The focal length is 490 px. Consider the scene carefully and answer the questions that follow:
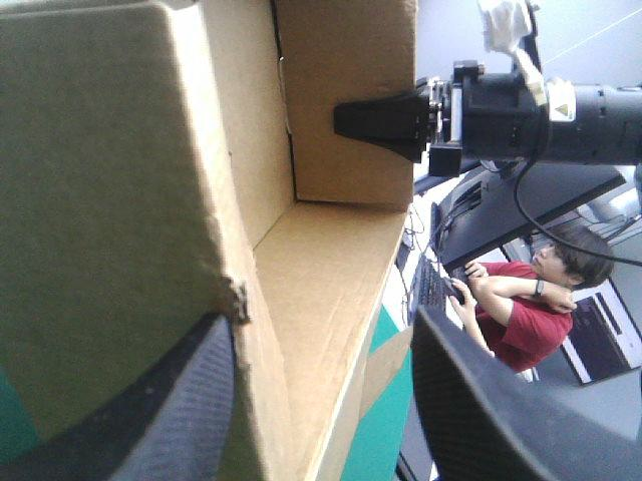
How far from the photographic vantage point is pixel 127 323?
0.126 metres

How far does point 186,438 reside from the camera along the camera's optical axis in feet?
0.274

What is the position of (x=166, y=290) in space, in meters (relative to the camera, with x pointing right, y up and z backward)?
(-0.036, -0.018, -0.119)

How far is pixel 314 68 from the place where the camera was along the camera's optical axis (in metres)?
0.314

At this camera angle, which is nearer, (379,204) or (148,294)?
(148,294)

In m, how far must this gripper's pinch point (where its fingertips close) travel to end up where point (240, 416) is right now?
0.029

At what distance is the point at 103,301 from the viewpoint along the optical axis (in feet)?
0.408

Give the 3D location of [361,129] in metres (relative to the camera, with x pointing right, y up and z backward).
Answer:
(0.029, 0.055, -0.318)

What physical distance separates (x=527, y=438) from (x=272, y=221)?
0.875ft

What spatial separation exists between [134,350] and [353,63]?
230 mm

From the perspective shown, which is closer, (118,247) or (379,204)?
(118,247)

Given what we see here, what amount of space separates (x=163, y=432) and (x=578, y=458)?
5.5 cm

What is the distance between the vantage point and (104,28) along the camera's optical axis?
0.305 ft

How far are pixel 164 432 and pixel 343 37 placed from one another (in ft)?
0.888

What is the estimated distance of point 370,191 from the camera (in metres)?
0.343

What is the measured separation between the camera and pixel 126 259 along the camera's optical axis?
0.117 m

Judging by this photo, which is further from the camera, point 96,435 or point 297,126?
point 297,126

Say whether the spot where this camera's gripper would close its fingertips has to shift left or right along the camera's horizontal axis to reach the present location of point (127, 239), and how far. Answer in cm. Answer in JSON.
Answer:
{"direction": "left", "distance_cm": 4.5}

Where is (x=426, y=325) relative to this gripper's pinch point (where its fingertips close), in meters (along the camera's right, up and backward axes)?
(0.022, 0.008, 0.014)

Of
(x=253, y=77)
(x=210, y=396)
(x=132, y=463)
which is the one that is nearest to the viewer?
(x=132, y=463)

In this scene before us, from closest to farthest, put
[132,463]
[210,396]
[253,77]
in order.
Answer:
[132,463] < [210,396] < [253,77]

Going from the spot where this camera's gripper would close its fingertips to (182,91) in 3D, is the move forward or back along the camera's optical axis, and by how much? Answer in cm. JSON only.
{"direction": "back", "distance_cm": 2.4}

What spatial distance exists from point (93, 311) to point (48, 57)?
6.2cm

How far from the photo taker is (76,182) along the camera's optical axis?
109 millimetres

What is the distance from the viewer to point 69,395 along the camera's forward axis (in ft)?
0.473

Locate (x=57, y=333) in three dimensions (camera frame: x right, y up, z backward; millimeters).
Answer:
(-69, -31, -133)
